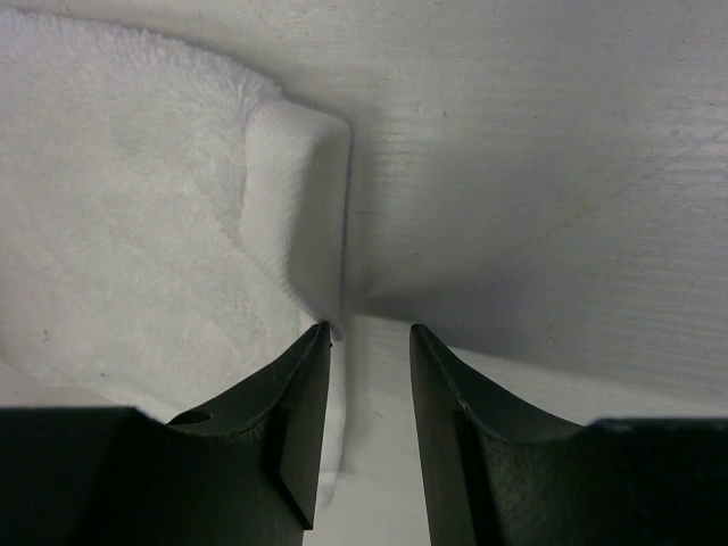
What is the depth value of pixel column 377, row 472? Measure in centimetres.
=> Around 21.5 cm
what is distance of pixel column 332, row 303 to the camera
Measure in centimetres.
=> Around 14.8 cm
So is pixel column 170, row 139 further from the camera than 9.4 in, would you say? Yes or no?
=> No
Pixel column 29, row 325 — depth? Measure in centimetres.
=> Around 24.6 cm
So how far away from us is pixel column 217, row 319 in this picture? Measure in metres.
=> Around 0.180 m
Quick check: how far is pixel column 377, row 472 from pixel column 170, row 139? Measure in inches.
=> Around 6.7 in
